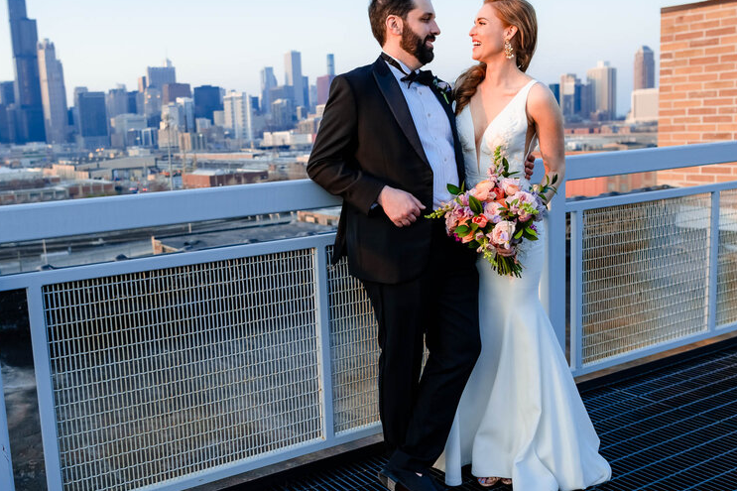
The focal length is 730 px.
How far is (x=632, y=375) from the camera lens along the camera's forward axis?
3.94m

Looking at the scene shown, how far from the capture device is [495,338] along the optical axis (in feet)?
9.25

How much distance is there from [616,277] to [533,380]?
3.88 ft

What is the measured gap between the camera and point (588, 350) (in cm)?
370

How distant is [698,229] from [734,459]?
1424 mm

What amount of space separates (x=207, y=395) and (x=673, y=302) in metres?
2.61

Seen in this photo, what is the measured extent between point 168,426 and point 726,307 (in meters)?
3.27

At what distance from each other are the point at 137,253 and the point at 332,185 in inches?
27.1

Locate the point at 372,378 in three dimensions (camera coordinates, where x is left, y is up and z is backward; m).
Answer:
(-0.01, -0.54, -3.00)

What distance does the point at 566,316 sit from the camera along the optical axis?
3651mm

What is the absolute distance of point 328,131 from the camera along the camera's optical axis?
8.02 ft

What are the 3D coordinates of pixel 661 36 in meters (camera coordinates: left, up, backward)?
(-3.22, 2.31, -8.27)

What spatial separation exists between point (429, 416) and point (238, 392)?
2.24 ft

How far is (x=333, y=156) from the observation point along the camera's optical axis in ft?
8.11

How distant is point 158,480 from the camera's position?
2491mm

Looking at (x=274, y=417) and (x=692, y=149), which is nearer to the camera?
(x=274, y=417)

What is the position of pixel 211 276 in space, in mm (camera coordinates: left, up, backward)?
(538, -105, -2484)

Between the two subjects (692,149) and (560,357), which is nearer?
(560,357)

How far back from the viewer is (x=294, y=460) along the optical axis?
2.92 meters

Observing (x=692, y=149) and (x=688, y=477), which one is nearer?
(x=688, y=477)

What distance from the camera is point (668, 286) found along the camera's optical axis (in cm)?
392
